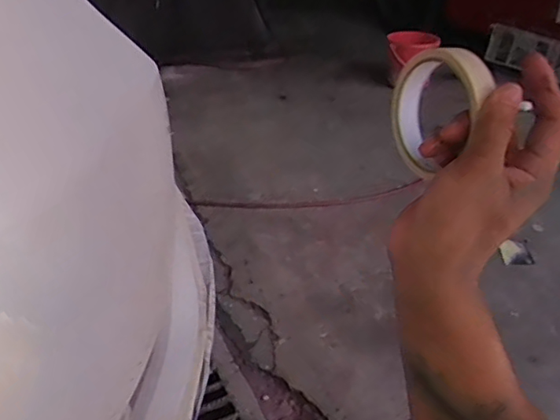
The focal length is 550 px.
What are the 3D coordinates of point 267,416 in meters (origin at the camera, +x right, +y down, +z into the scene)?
(-0.027, 0.427, 1.140)

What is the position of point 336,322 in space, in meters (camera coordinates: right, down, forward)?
(0.136, 0.272, 1.333)

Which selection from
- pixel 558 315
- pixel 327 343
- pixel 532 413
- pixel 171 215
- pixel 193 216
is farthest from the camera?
pixel 558 315

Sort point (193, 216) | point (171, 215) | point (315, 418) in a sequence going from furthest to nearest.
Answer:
point (315, 418) > point (193, 216) > point (171, 215)

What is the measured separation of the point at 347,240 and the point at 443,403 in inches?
47.91

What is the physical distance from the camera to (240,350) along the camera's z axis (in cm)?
128.5

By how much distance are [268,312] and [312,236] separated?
1.003 feet

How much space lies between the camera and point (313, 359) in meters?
1.247

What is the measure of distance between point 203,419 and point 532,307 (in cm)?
88.3

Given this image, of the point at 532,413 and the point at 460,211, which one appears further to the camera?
the point at 532,413

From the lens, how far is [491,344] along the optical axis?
1.187ft

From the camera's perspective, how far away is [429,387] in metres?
0.373

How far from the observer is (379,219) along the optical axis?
63.45 inches

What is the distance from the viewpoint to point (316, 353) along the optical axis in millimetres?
1261

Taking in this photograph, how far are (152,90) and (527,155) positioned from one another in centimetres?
31.9

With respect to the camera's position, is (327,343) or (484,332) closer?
(484,332)

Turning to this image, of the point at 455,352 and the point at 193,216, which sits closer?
the point at 455,352

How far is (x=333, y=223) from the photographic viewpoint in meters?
1.635

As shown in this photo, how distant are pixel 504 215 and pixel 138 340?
32.0cm

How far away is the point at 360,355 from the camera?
1.236 meters

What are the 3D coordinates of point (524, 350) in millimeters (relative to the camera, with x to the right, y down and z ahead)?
(583, 336, 1309)

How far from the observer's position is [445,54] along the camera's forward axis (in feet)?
1.211

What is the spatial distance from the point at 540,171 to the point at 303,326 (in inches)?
40.96
